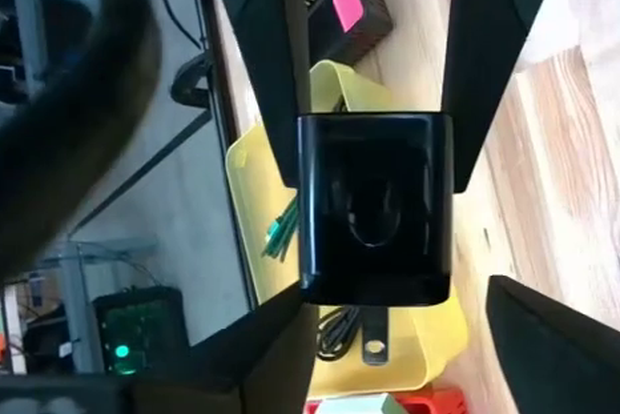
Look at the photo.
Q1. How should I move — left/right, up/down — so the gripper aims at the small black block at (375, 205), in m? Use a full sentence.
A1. To face the small black block at (375, 205) head-on, the hand should translate 0.01 m to the left and 0.03 m up.

